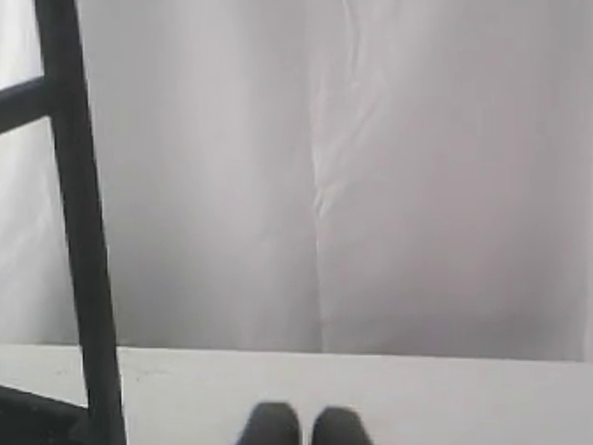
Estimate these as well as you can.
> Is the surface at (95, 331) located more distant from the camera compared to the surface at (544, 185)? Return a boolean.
False
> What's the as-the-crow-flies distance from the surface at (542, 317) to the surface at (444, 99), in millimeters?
233 millimetres.
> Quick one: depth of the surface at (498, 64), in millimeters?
710 millimetres.
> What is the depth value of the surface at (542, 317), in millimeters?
806 millimetres.
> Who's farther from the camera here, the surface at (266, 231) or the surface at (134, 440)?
The surface at (266, 231).
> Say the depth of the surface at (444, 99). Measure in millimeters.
725 millimetres.
